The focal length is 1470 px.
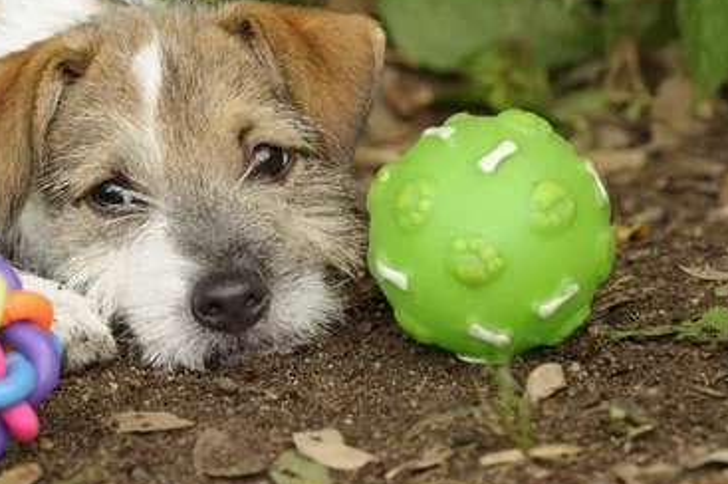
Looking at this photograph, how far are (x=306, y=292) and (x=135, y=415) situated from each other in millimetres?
704

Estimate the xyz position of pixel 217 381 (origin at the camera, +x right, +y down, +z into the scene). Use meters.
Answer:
(-0.43, 0.41, 4.32)

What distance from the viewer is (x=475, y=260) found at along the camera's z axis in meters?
3.87

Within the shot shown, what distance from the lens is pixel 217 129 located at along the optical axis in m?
4.59

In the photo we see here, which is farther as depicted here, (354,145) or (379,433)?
(354,145)

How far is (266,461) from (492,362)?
2.55 ft

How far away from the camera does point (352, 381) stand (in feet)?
13.9

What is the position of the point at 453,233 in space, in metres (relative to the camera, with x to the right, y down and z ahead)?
(0.24, -0.02, 3.92)

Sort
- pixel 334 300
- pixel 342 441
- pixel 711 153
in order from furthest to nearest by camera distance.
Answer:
1. pixel 711 153
2. pixel 334 300
3. pixel 342 441

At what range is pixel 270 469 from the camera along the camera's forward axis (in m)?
3.72

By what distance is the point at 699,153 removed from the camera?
665 centimetres

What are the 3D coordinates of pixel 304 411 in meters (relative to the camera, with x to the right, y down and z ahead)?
(-0.17, 0.47, 4.07)

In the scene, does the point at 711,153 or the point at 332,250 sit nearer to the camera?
the point at 332,250

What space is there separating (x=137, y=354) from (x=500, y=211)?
130 centimetres

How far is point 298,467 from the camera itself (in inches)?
145

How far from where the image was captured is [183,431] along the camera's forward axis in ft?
13.1

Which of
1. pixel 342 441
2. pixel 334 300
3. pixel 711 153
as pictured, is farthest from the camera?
pixel 711 153

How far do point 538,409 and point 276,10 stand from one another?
1694 mm

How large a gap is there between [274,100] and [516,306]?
1.21m

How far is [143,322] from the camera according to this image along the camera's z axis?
4.42 metres

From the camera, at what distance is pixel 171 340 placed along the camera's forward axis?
436cm

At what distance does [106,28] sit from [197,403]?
1.44m
